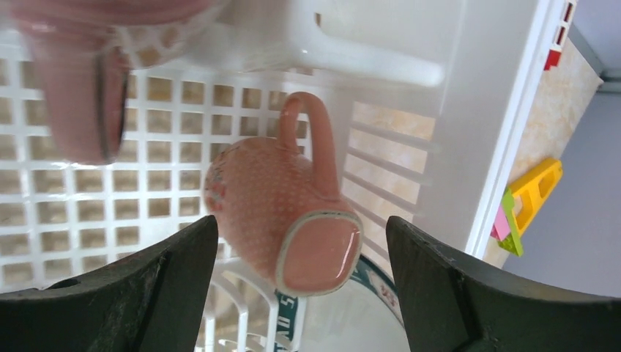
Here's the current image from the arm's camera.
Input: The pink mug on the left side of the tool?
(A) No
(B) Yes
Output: B
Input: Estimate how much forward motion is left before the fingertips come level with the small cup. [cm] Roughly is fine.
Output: 1 cm
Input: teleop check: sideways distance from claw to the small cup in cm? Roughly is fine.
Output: Left 1 cm
